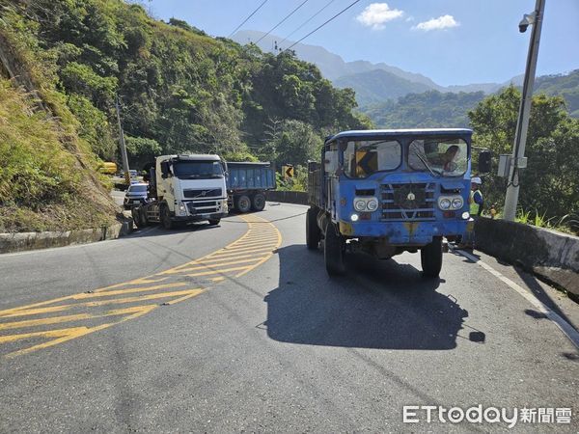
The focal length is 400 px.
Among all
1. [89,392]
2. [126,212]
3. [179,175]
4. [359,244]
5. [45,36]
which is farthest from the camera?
[45,36]

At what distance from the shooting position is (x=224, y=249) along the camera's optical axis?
10281mm

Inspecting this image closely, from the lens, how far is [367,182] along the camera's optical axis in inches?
239

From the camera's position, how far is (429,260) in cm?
677

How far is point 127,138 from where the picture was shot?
146 ft

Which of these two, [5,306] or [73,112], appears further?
[73,112]

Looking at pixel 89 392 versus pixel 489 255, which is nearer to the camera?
pixel 89 392

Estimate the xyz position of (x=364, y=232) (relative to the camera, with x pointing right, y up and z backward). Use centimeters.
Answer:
(111, -24, -596)

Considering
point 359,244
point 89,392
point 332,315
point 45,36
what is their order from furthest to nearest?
1. point 45,36
2. point 359,244
3. point 332,315
4. point 89,392

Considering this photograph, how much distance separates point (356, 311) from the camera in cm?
519

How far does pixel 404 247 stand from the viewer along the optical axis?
637 centimetres

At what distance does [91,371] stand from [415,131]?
5.40 metres

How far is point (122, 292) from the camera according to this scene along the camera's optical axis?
5980 mm

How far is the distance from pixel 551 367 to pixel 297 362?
7.64 ft

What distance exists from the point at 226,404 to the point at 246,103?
248ft

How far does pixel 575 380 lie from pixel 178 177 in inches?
544

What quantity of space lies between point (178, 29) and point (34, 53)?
6408 cm

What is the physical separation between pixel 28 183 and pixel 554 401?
12.3 meters

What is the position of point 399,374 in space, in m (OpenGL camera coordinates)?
(0.98, -1.39, -3.54)

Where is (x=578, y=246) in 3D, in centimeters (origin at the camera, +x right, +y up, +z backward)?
(446, -45, -618)

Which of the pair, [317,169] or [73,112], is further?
[73,112]

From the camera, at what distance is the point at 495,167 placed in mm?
23953

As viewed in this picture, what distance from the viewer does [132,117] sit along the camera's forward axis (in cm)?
4738
